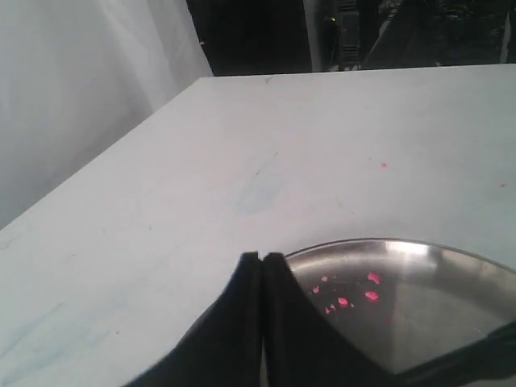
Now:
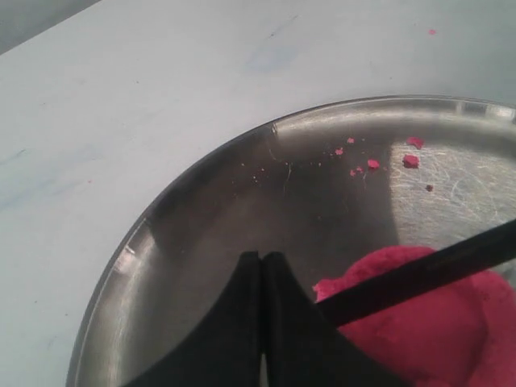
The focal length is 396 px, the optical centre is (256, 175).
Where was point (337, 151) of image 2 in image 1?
[314, 290]
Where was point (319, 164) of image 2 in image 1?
hidden
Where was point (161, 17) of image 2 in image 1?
[165, 159]
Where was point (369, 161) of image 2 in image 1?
[339, 299]
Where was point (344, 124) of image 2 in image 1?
[318, 264]
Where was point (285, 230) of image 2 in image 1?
hidden
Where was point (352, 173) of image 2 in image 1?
[327, 311]
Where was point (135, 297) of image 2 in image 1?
out of view
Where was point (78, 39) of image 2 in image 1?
[97, 187]
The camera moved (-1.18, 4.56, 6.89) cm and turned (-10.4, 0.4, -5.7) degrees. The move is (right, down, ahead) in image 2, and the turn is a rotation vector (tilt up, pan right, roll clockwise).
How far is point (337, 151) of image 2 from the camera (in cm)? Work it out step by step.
Match in image 1: (314, 290)
Lens distortion: small
Corrected for the turn = (314, 290) rotated by (10.4, -0.4, 5.7) degrees = (301, 220)
Shift in y = 220 - 151 = 69 px
Pixels from centre = 220 - 175 = 45 px
Depth = (focal length * move down - pixels from centre * move ahead) / shift = (396 * 4.56 - 45 * 6.89) / 69 = (1805.76 - 310.05) / 69 = 1495.71 / 69 = 21.7 cm
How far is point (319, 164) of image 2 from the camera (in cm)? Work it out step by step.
Match in image 1: hidden, so can't triangulate
Estimated depth ~ 21.8 cm
